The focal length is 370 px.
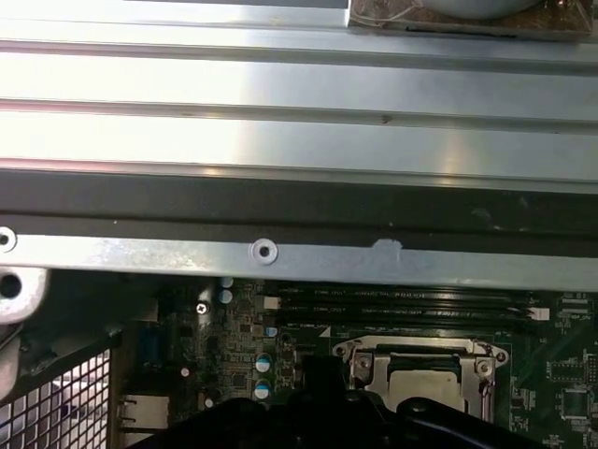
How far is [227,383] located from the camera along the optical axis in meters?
0.21

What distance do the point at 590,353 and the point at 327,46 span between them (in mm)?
250

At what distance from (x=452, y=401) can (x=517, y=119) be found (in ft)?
0.61

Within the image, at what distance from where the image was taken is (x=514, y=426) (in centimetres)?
21.5

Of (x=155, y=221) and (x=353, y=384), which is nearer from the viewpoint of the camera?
(x=155, y=221)

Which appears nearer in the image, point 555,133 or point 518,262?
point 518,262

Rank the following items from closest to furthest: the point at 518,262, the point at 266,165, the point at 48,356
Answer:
the point at 518,262 < the point at 48,356 < the point at 266,165

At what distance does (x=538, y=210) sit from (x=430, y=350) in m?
0.17

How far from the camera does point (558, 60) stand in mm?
249

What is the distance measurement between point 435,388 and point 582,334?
9.5 centimetres

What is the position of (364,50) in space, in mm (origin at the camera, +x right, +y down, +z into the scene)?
(46, -120, 248)

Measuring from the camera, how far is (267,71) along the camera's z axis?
0.25 meters

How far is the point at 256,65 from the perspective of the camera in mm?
247

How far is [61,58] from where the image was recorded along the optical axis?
246 mm

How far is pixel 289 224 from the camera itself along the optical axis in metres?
0.07

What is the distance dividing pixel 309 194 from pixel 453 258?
30 millimetres

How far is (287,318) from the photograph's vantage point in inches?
8.46

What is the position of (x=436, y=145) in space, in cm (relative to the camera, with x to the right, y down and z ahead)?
(9.3, -5.5, 24.6)

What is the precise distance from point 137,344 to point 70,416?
0.186 feet

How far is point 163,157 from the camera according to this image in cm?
24.0

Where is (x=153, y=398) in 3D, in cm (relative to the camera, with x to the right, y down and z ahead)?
(-7.3, 8.6, 18.7)

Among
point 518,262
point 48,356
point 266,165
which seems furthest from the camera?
point 266,165
